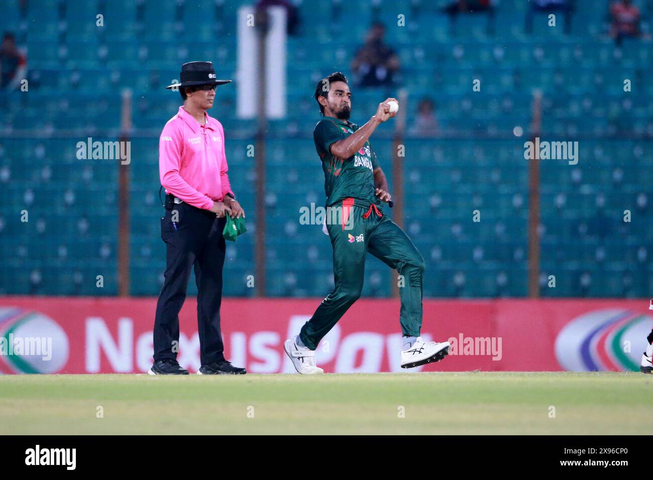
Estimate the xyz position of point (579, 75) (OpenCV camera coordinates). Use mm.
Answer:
(3148, -2043, 14406)

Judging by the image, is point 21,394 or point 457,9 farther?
point 457,9

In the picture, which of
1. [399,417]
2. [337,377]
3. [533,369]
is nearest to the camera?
[399,417]

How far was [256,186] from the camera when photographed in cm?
1081

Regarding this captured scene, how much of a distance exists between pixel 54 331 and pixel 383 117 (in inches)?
175

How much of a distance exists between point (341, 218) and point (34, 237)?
6.89 meters

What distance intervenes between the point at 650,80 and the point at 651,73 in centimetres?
8

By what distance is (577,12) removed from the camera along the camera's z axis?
1488 cm

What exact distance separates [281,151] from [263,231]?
3.41 m

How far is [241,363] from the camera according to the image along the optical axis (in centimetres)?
998

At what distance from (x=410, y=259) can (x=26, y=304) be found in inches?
169

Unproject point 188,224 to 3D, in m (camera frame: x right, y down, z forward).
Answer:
(-0.85, -0.09, 7.12)

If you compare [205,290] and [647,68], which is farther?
[647,68]

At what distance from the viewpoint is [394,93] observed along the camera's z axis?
14.3 meters

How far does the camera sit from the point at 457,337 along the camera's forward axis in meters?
10.0

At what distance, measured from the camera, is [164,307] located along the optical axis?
7.17 m

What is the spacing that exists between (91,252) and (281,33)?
3713 millimetres

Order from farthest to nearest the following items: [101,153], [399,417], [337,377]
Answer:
[101,153]
[337,377]
[399,417]

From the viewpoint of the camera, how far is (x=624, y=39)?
14.6 metres

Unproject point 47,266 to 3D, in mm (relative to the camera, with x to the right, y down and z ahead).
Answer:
(-3156, 304, 13117)

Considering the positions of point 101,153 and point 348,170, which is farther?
point 101,153

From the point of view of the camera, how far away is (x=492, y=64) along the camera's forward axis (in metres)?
14.5

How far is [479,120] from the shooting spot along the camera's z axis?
45.7ft
